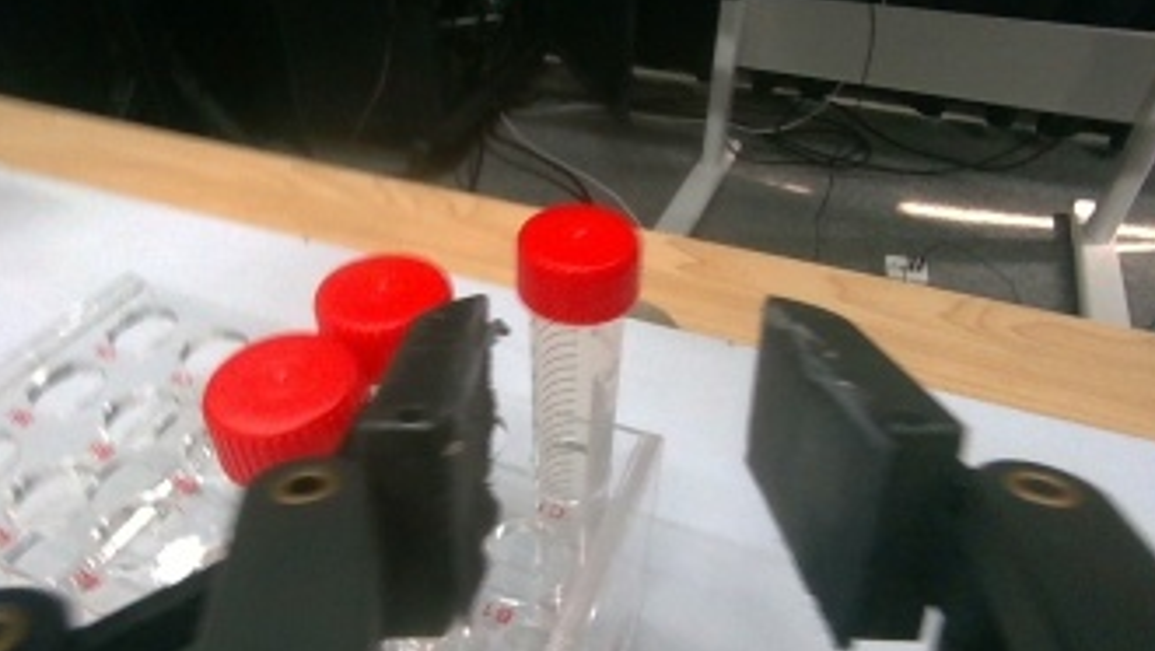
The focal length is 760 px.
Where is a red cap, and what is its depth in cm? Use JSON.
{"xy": [579, 239], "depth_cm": 12.3}
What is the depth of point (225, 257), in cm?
34.7
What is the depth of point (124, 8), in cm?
133.2
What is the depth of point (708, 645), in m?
0.202
